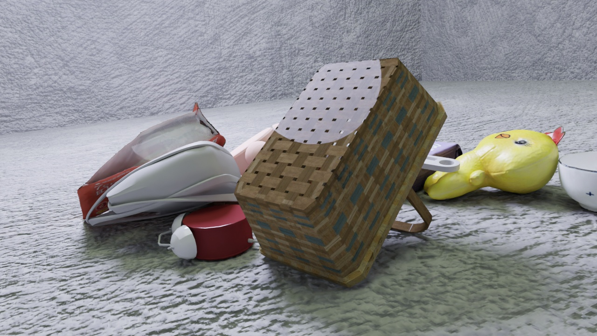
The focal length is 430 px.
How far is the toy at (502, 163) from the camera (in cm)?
63.5
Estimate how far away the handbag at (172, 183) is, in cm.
62.5
